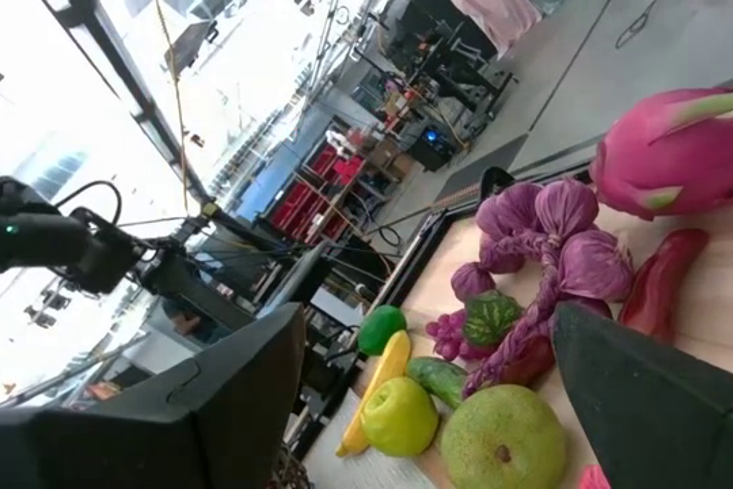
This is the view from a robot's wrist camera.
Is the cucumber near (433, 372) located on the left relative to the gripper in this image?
No
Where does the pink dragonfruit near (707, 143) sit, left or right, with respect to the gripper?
Right
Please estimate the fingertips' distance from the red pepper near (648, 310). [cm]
~22.0 cm
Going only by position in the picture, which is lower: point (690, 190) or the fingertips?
The fingertips
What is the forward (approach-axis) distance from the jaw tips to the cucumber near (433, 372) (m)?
~0.269 m
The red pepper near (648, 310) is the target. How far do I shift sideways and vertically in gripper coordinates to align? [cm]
14.8 cm right, 7.7 cm down
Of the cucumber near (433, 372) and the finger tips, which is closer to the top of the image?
The finger tips
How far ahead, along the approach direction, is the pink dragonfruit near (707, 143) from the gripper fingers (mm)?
~161 mm
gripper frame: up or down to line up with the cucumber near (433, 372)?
Down
